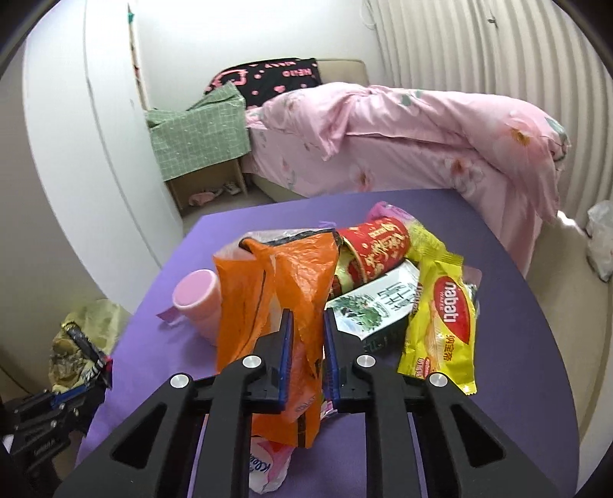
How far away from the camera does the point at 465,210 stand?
1.096 ft

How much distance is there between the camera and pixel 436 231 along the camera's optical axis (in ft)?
1.00

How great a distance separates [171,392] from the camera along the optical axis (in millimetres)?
56

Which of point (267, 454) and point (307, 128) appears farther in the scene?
point (307, 128)

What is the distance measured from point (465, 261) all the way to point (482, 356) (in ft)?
0.43

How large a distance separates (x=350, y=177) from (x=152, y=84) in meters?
1.95

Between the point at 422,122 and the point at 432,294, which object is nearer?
the point at 432,294

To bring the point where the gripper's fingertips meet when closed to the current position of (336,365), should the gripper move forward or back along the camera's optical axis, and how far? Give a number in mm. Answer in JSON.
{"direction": "back", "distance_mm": 54}

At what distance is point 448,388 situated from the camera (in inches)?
2.25

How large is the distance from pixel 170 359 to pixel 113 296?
0.912ft

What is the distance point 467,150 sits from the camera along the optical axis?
352 mm

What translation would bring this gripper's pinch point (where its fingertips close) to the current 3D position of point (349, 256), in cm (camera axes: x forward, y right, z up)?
(9.4, 3.9, 3.8)

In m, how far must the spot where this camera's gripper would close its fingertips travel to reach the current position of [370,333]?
0.07

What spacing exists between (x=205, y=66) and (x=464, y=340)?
2337 mm

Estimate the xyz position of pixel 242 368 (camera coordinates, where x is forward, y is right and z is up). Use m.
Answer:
(0.070, -0.021, -0.036)

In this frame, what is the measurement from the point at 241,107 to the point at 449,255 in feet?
5.64

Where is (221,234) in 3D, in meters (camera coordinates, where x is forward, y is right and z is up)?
(0.408, -0.155, 0.043)

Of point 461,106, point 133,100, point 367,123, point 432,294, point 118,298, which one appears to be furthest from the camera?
point 133,100

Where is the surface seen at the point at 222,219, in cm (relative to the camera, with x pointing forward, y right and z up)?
(45.1, -17.0, 7.6)

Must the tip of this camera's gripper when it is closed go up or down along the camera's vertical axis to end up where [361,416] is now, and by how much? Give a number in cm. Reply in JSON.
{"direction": "down", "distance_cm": 8.7}

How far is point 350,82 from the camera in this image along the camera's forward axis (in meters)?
1.90

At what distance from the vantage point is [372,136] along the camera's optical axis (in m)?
0.54

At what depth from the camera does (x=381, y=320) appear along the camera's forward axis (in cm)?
18.4

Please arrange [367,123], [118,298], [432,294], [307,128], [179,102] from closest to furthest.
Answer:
[432,294]
[118,298]
[367,123]
[307,128]
[179,102]

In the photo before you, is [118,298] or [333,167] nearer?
[118,298]

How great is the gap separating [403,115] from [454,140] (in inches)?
5.06

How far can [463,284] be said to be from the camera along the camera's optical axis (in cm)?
17.9
